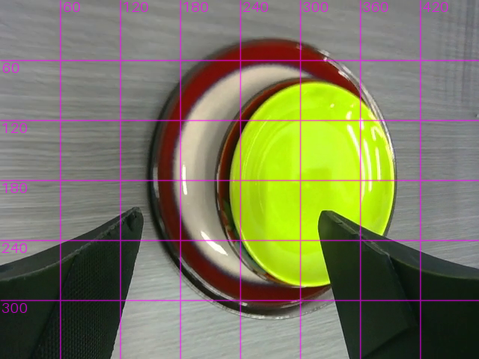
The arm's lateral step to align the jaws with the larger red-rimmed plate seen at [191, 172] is 1.2 inches to the left.
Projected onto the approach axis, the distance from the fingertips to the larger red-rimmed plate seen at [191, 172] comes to 2.2 inches.
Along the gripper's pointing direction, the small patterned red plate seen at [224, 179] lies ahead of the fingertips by 1.6 inches.
